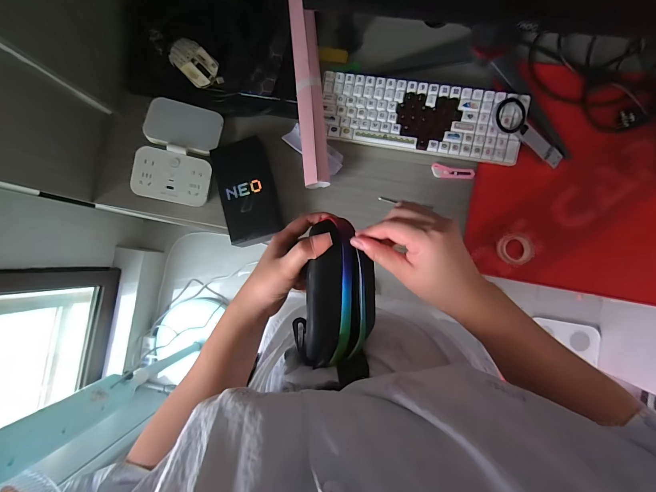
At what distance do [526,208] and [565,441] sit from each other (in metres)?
0.437

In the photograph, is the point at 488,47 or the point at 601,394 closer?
the point at 601,394

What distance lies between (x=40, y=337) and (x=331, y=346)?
1.260 meters

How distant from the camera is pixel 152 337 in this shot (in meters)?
1.292

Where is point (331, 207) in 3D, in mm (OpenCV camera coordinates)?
(6, -72, 580)

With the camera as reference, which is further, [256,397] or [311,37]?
[311,37]

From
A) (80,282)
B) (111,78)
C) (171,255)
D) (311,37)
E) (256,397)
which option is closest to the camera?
(256,397)

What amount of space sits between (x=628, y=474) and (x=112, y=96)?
0.862 m

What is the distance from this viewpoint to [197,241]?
52.85 inches

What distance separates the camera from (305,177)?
54.7 cm

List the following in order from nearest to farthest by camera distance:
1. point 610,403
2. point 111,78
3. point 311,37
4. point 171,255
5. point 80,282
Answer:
1. point 610,403
2. point 311,37
3. point 111,78
4. point 80,282
5. point 171,255

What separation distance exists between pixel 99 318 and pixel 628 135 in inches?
64.27

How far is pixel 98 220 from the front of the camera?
1167 mm

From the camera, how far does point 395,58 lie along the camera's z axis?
60.1 cm

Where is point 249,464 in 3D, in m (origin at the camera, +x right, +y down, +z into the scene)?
(-0.047, 0.131, 0.186)

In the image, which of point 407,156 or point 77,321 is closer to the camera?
point 407,156

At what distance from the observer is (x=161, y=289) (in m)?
1.332

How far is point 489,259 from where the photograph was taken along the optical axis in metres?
0.555

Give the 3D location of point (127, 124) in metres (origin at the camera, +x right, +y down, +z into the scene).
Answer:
(-0.417, -0.253, 0.644)

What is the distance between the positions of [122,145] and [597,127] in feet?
2.978

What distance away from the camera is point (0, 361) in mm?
965

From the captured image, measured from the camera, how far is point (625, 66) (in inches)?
20.25

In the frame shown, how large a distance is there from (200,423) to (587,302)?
1.441m
